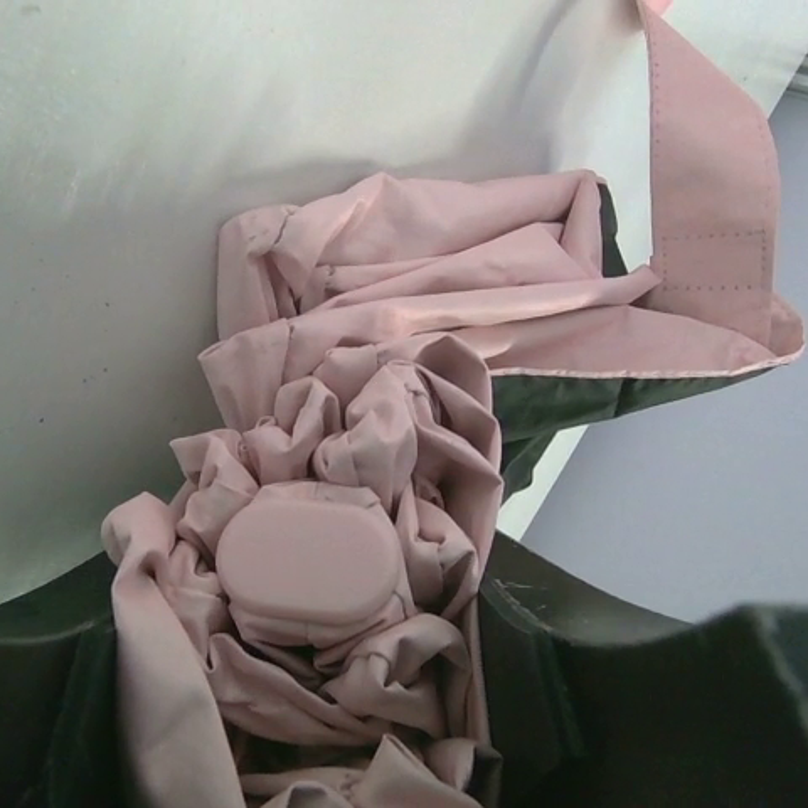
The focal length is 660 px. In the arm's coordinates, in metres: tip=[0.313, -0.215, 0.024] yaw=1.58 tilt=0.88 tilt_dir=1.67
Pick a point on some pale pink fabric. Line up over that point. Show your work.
Pale pink fabric: at (298, 665)
Where the gripper would land: (251, 437)
Error right in the picture: about -0.044 m, after correcting for the viewing angle (in raw pixels, the point is right of the landing spot)
Error up in the picture: about 0.030 m, after correcting for the viewing angle (in raw pixels, the point is below the landing spot)
Picture right, in the arm's axes = (cos(yaw), sin(yaw)) = (cos(1.58), sin(1.58)) = (-0.009, 1.000)
Picture up, in the arm's axes = (-sin(yaw), cos(yaw)) = (-1.000, -0.009)
Move = error right * picture right + error up * picture up = -0.044 * (-0.009, 1.000) + 0.030 * (-1.000, -0.009) = (-0.030, -0.044) m
Goal = tip + move = (0.313, -0.215) + (-0.030, -0.044) = (0.283, -0.259) m
Distance to move = sqrt((-0.030)^2 + (-0.044)^2) = 0.053 m
Lined up to begin with (within 0.02 m)? 0.053 >= 0.02, so no
